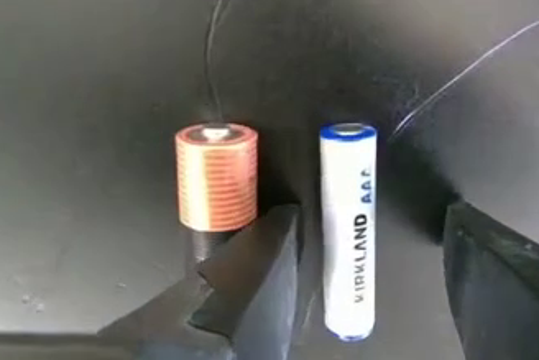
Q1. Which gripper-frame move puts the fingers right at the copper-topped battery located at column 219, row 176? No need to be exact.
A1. 1 in to the left, 1 in up and 1 in back

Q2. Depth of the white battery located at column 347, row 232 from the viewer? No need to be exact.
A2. 4 in

